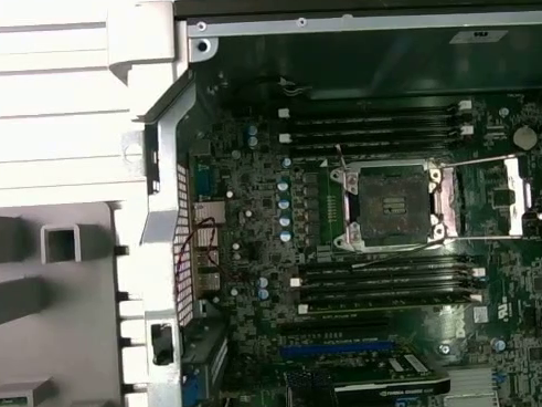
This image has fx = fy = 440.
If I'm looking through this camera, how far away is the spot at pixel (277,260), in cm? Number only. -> 35.9
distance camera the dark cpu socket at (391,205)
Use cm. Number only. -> 36.0
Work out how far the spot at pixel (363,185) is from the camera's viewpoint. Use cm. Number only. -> 36.0
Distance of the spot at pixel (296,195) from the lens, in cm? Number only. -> 36.2
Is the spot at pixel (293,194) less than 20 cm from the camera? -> no
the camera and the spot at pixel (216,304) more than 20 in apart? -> no
